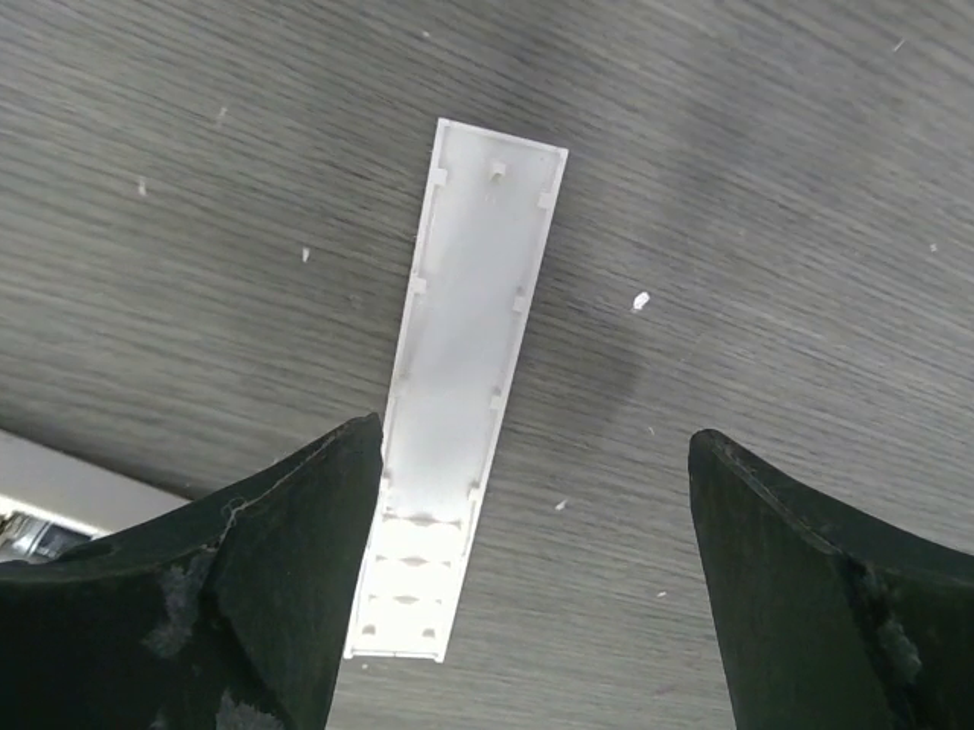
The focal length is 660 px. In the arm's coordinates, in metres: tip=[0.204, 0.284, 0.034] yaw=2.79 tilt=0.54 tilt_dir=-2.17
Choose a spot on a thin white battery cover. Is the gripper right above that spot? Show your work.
Thin white battery cover: pixel (467, 380)
Spot straight below the gripper: (520, 400)
Error right in the image ≈ -0.013 m
Error up in the image ≈ 0.007 m
Image right, in the arm's axes = (cos(yaw), sin(yaw)) = (cos(2.79), sin(2.79)) = (-0.939, 0.344)
Image up, in the arm's axes = (-sin(yaw), cos(yaw)) = (-0.344, -0.939)
Move = error right × image right + error up × image up = -0.013 × (-0.939, 0.344) + 0.007 × (-0.344, -0.939) = (0.010, -0.011) m
Goal = tip + move = (0.204, 0.284) + (0.010, -0.011) = (0.214, 0.273) m
Distance to move = √(0.010² + (-0.011)²) = 0.015 m
Lined up (within 0.02 m)? 0.015 < 0.02, so yes
